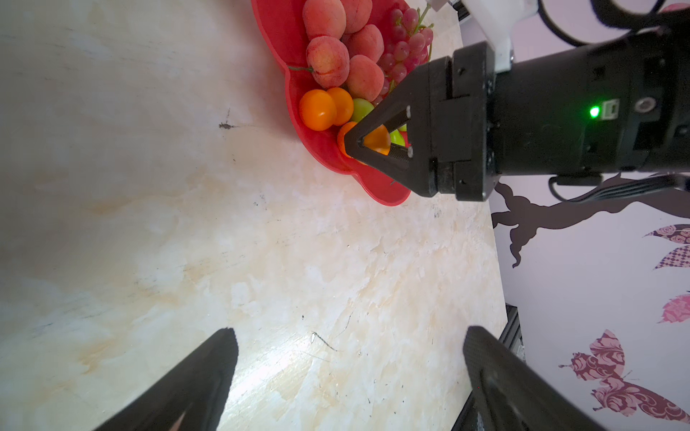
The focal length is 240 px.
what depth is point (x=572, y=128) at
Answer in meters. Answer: 0.106
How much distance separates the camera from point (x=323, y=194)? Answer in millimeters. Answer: 239
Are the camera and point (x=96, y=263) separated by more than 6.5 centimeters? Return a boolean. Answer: True
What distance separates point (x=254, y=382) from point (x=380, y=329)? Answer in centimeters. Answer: 14.5
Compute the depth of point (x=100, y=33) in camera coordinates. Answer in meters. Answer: 0.140
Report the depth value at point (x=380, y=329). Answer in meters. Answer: 0.275
